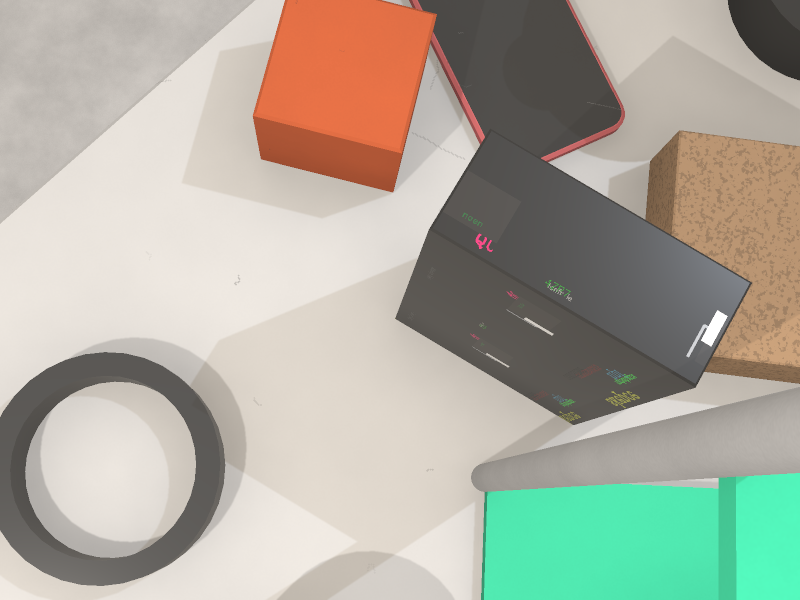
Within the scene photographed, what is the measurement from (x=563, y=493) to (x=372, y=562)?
3.49 inches

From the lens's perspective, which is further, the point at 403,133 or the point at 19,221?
the point at 19,221

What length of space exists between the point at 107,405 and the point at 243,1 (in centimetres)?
100.4

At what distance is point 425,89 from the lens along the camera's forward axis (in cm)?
53.5

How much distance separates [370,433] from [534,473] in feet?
0.532

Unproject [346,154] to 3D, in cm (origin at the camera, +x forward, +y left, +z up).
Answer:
(48.4, 2.3, 6.2)

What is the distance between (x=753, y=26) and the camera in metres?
0.535

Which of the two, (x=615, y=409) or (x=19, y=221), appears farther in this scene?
(x=19, y=221)

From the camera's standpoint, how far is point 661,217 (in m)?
0.502

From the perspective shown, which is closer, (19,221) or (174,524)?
(174,524)

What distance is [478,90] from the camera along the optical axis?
528mm

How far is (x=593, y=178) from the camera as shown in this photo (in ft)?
1.747

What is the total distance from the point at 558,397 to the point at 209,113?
20.7 cm

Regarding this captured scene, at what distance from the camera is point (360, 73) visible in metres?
0.468

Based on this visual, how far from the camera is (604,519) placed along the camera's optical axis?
19.54 inches

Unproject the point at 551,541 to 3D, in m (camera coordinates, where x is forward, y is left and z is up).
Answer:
(0.493, -0.066, -0.105)

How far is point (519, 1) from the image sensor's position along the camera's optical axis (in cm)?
53.7
